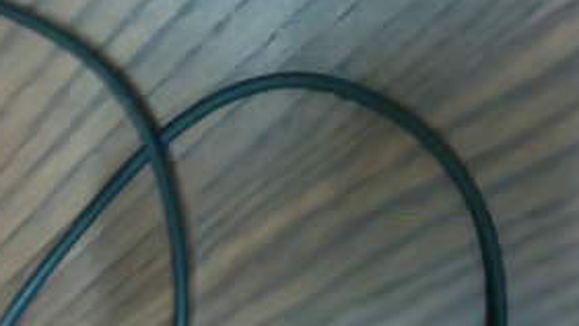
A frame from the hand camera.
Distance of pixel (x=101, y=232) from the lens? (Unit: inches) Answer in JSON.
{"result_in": 7.0}
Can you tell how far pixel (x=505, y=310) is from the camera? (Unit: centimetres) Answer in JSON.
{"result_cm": 17.1}
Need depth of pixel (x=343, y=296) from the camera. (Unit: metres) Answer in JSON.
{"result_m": 0.175}
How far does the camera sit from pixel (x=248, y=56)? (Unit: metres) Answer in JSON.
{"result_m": 0.167}
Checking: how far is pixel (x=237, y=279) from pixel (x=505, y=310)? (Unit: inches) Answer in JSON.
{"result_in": 2.6}
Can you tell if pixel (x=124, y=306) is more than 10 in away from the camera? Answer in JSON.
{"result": false}
